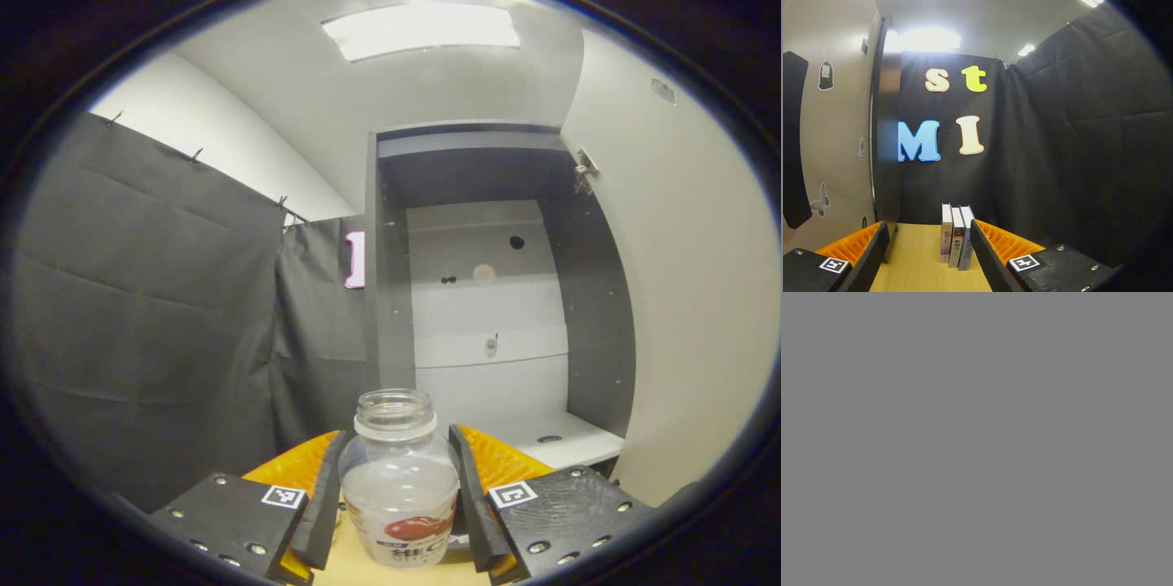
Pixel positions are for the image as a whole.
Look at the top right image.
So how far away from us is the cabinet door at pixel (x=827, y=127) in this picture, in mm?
154 millimeters
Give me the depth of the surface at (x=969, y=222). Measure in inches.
16.6 inches
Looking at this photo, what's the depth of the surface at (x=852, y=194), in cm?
22.2 centimeters
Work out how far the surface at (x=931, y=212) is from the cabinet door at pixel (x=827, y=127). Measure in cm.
85.6 centimeters
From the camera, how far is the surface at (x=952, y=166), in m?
0.971 meters
